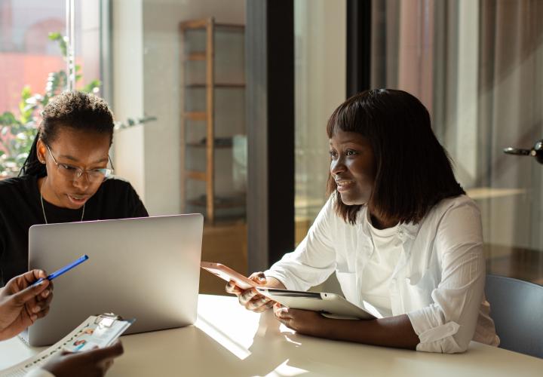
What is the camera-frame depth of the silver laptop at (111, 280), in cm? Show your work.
Opposite edges: (28, 266), (201, 254)
True size parallel to the image plane ≈ 37.4 cm
Apparent size = √((201 − 28)² + (266 − 254)²) = 173 px
Focal length ≈ 710 px
Distance = focal length × true size ÷ apparent size = 710 × 37.4 ÷ 173 = 153.5 cm
